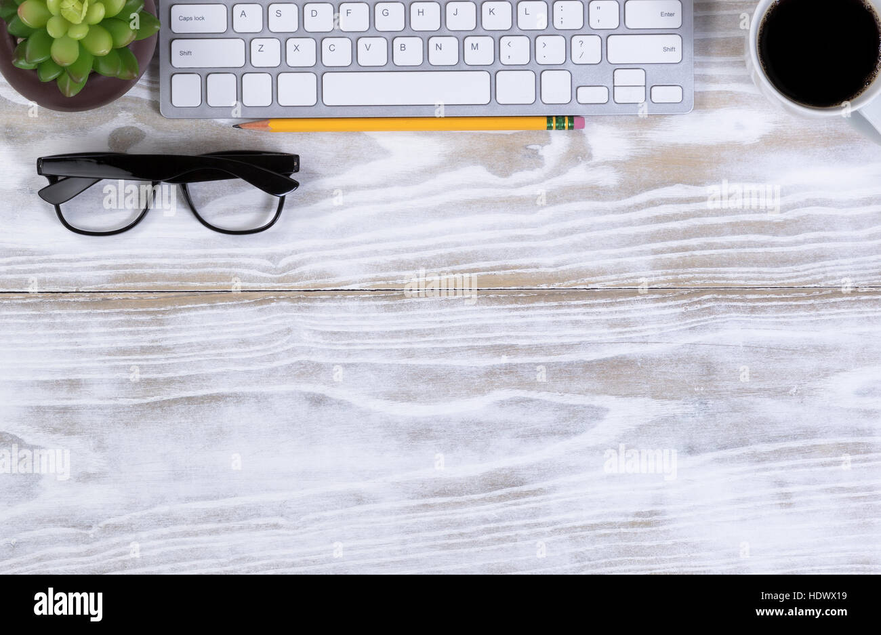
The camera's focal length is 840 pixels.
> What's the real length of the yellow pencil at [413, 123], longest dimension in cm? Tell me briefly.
18.7 cm or so.
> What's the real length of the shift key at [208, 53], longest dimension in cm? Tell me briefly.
3.9 cm or so.
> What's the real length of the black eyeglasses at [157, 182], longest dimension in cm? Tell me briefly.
14.2 cm or so.
